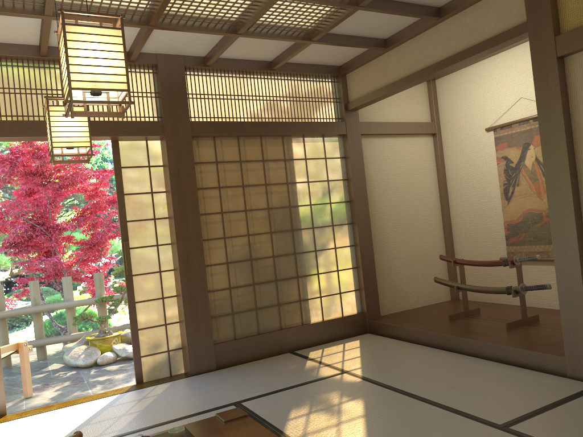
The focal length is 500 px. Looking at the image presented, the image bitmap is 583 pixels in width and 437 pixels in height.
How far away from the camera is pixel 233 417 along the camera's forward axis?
8.26 feet

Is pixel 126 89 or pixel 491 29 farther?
pixel 491 29

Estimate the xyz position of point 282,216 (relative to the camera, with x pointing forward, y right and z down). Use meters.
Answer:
(5.29, -0.09, -0.02)

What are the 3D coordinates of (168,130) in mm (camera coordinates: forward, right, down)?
(4673, -1141, -814)

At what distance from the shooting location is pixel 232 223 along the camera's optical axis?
502cm

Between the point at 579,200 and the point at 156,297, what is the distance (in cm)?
358

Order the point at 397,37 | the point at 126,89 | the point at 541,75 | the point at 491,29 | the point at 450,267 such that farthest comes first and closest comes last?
the point at 450,267, the point at 397,37, the point at 491,29, the point at 541,75, the point at 126,89

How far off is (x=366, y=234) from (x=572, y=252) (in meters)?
2.46

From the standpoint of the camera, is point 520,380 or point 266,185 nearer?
point 520,380

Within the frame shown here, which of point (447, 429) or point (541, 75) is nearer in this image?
point (447, 429)

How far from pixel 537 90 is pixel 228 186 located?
2.84 metres

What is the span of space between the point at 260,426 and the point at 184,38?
3342 mm

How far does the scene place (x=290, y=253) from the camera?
209 inches

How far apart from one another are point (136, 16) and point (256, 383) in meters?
3.04

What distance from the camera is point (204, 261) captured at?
15.6 feet

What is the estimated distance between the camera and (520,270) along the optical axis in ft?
15.3

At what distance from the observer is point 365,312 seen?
222 inches

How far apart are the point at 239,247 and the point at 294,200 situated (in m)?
0.81

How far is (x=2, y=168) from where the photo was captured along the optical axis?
611 cm

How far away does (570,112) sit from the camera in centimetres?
347

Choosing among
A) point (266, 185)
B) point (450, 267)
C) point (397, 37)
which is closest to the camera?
point (397, 37)

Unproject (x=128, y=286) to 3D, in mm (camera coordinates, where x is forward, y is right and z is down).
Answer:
(4607, -1483, 621)

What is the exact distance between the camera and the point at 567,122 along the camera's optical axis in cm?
345
